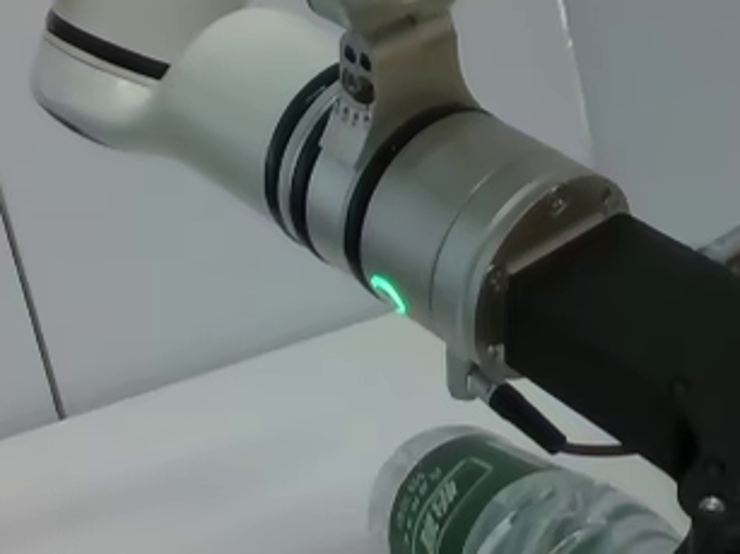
Question: What's the depth of the surface at (198, 232) in this frame in cm?
Answer: approximately 93.1cm

Question: What's the depth of the surface at (492, 456) in this frame in cm?
Answer: approximately 46.6cm

Question: What's the depth of the surface at (413, 538) in this frame in cm?
Answer: approximately 46.5cm

Question: What's the depth of the surface at (290, 314) in this frame in cm?
Answer: approximately 95.9cm

Question: What's the depth of the surface at (34, 256) in this frame in cm?
Answer: approximately 89.7cm

Question: What's the depth of the surface at (47, 482) in this frame in cm?
Answer: approximately 77.2cm

Question: Along the viewing direction, how far away is the surface at (644, 533) in cm?
Answer: approximately 40.2cm

